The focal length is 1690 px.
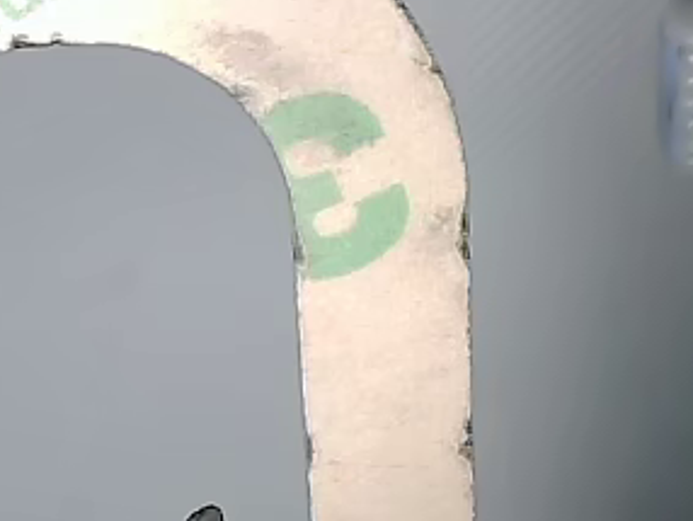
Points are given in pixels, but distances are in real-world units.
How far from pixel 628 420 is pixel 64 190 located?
64 mm

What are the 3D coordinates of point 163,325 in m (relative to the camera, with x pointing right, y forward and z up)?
(-0.020, 0.180, -0.007)

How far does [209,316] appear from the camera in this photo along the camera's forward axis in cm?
17.8

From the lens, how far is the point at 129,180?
0.566 ft

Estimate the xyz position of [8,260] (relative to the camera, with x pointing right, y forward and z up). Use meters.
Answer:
(-0.037, 0.181, 0.000)

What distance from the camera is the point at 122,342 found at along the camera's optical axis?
0.182 m

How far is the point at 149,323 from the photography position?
181 millimetres

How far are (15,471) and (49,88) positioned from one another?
4.9cm

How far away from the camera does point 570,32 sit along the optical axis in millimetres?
153

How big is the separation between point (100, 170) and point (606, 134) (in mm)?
53

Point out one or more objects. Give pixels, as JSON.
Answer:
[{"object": "tan strip", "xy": [384, 468]}]

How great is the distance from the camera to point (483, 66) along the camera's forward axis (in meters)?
0.155

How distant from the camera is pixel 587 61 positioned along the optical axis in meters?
0.153

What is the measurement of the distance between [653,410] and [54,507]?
73 millimetres

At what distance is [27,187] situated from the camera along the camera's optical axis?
17.6 cm
